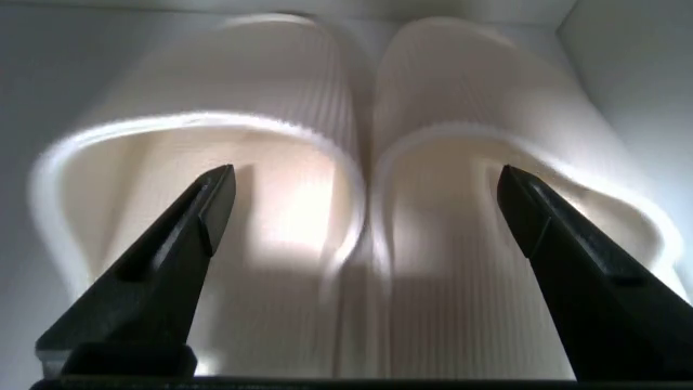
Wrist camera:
**camera to point (53, 313) distance pls
Measure in cm. Digits only.**
12.5

